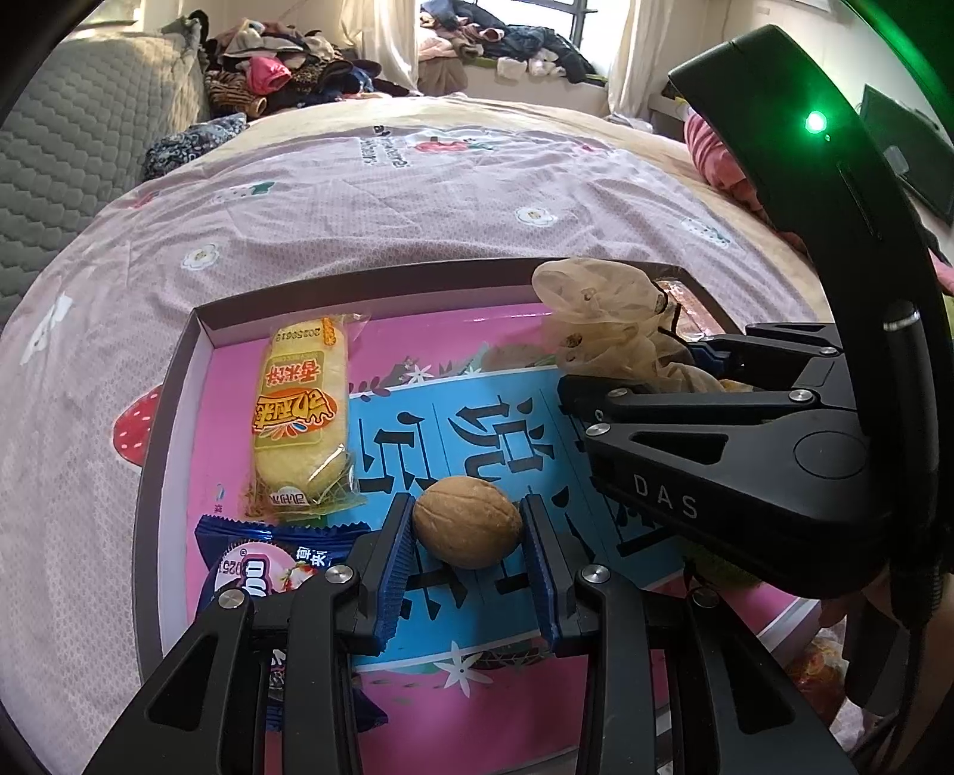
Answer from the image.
Q1. Of the scrunchie and the blue snack packet seen at 263,573, how many sit further left in the photo than the blue snack packet seen at 263,573: none or one?
A1. none

Q2. If the gripper were lined up over the scrunchie but meant to reach the blue snack packet seen at 263,573, which way should it shift in the image, left or right?
A2. left

Q3. Suppose the image is mirrored top-to-bottom; is the scrunchie then positioned lower in it than the blue snack packet seen at 263,573?
A3. yes

Q4. If the aim is to nudge the yellow wrapped cake so it ends up further from the walnut, should the gripper contact the yellow wrapped cake on its right or left side from the camera's perspective?
A4. right

